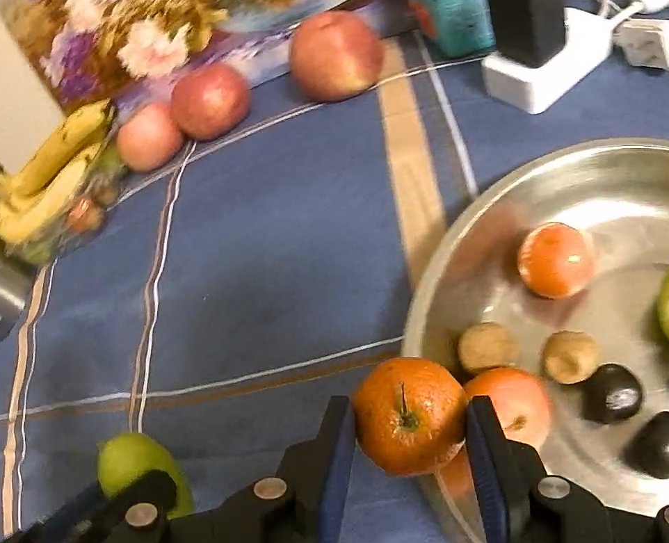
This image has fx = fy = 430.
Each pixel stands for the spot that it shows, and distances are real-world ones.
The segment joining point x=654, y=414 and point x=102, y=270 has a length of 17.0 in.
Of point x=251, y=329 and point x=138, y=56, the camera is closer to point x=251, y=329.
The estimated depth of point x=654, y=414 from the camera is 5.6 in.
